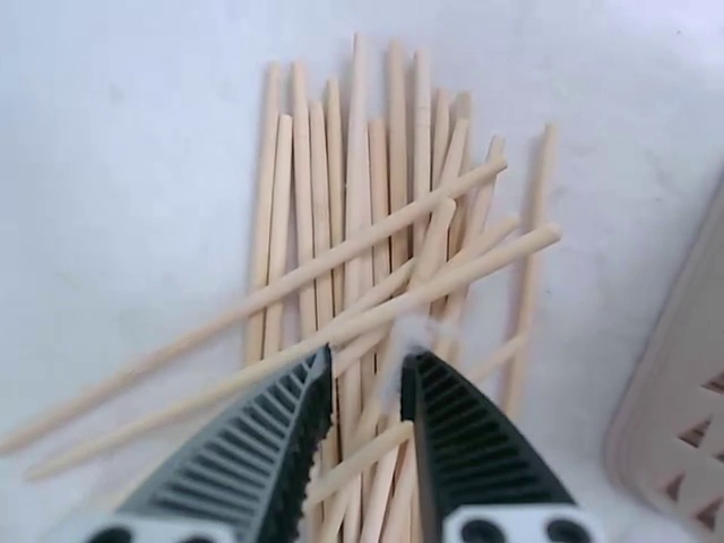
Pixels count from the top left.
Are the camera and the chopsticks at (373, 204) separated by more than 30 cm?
No.
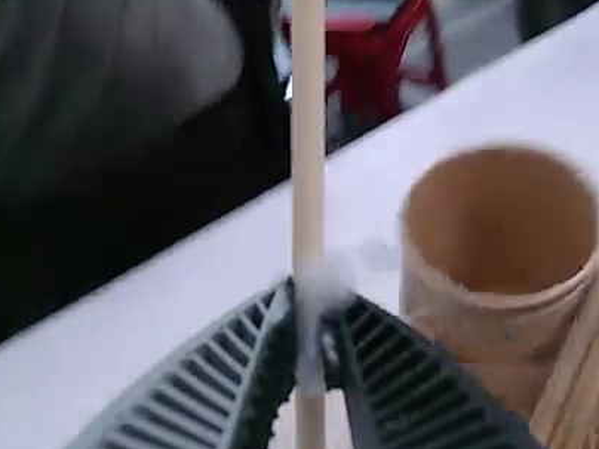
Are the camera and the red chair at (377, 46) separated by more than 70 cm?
Yes.
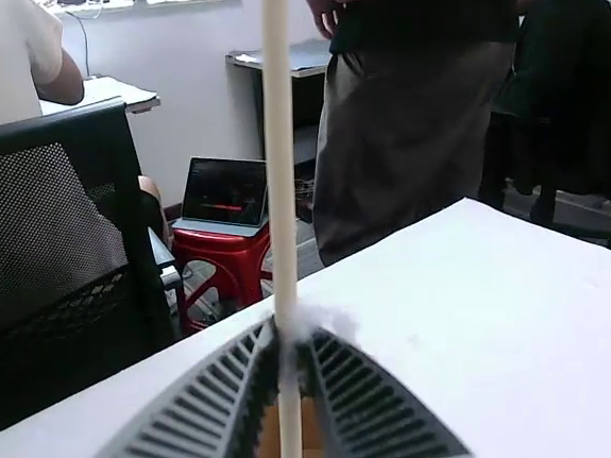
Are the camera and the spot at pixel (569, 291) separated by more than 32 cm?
Yes.
